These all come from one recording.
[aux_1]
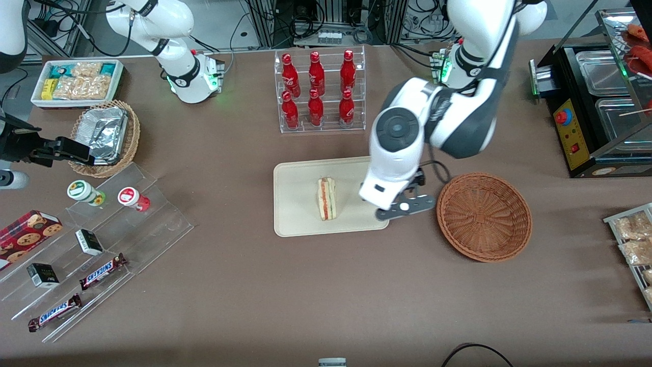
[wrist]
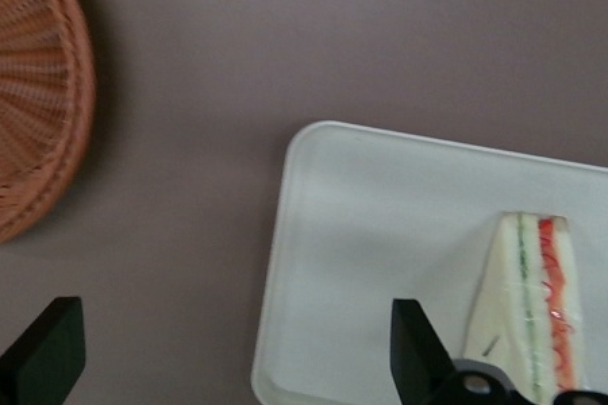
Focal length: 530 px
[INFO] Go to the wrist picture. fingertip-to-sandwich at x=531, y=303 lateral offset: Right by 18.7 cm.
